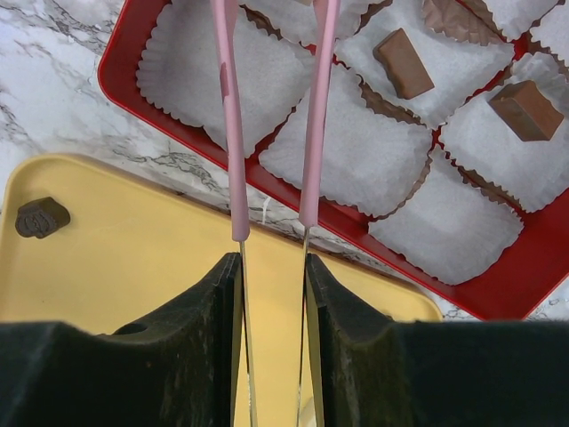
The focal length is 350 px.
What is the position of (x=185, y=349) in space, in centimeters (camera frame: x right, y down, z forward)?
(-1.9, 2.5, 6.5)

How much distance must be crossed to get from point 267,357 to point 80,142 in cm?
20.1

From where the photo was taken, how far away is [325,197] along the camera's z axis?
225 millimetres

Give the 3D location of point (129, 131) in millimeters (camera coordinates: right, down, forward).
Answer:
(-97, -52, 213)

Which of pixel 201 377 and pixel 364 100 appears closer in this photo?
pixel 201 377

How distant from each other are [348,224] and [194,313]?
0.443 feet

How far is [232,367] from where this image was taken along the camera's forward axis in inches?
4.39

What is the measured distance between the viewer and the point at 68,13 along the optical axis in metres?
0.19

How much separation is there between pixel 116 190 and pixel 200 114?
0.08m

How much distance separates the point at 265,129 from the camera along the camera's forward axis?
0.21m

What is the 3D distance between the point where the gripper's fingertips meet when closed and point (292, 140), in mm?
90

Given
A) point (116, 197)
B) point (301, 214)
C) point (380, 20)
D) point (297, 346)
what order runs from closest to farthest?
point (301, 214) < point (380, 20) < point (116, 197) < point (297, 346)

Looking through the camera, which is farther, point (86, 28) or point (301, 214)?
point (86, 28)

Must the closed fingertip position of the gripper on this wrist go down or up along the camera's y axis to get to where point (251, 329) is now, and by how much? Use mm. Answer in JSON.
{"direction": "down", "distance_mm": 66}

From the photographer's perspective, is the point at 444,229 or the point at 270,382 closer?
the point at 444,229

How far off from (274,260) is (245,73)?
0.398ft

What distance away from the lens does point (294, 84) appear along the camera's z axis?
20.1cm

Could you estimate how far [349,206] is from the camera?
8.85 inches

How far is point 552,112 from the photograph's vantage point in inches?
7.58

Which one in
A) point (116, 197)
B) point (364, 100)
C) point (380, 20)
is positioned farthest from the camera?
point (116, 197)

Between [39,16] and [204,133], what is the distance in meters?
0.11

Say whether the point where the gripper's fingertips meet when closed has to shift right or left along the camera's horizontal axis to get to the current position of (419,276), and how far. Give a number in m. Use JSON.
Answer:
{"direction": "right", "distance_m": 0.078}

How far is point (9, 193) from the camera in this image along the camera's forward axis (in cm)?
21.1

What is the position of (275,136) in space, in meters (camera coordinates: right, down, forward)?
(-0.007, -0.044, 0.194)

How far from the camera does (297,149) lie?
214 mm

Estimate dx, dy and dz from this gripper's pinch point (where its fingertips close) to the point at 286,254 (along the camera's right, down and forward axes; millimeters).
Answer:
(5, 7, 92)

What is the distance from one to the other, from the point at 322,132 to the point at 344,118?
0.287 feet
